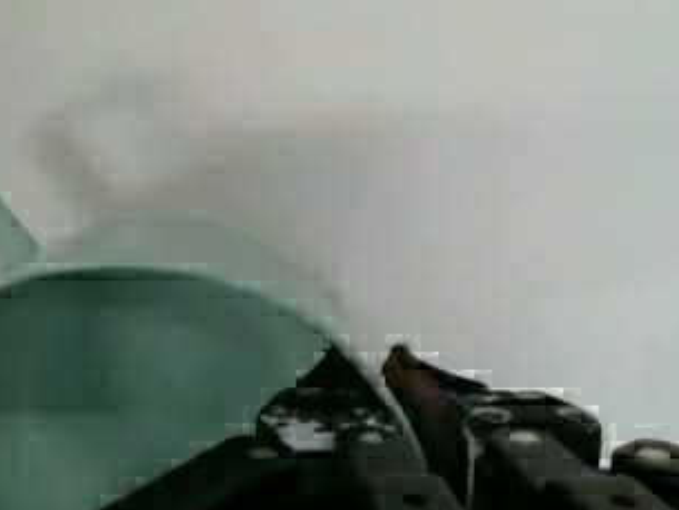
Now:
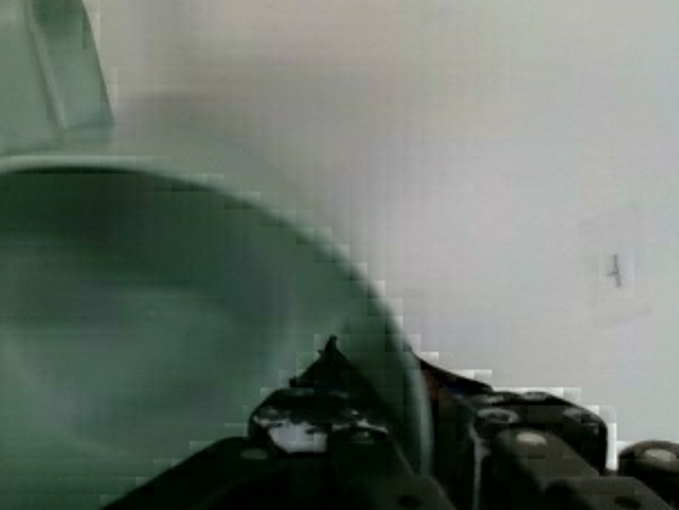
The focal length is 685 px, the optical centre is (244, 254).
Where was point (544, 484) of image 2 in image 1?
on the gripper
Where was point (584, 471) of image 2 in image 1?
on the gripper
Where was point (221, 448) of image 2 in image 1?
on the gripper
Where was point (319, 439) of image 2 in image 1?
on the gripper
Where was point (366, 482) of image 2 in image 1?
on the gripper
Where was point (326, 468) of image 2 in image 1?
on the gripper
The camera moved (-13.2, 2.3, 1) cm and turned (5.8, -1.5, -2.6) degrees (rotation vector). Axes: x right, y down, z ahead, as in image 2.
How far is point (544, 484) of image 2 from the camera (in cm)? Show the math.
Same point in image 1: it moves with the camera, so can't triangulate
Estimated depth ≈ 10.7 cm
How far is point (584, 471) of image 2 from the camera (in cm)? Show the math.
Same point in image 1: it moves with the camera, so can't triangulate
Estimated depth ≈ 10.5 cm
